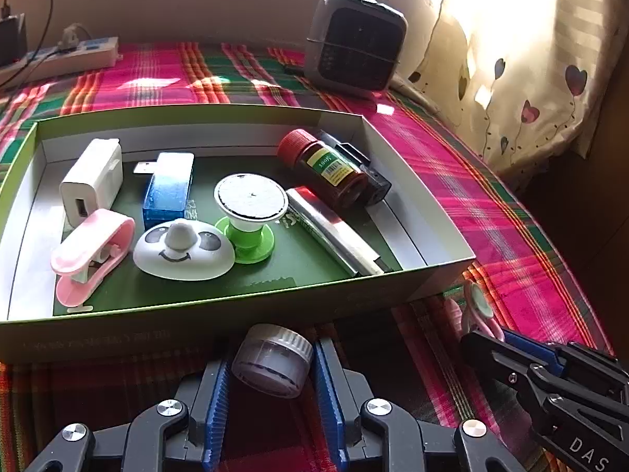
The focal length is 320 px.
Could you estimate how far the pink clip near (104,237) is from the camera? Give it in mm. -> Approximately 124 mm.
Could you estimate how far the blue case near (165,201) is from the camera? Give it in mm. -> Approximately 155 mm.
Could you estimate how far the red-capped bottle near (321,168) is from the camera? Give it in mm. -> Approximately 184 mm.
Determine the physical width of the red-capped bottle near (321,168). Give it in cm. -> Approximately 2.8 cm.
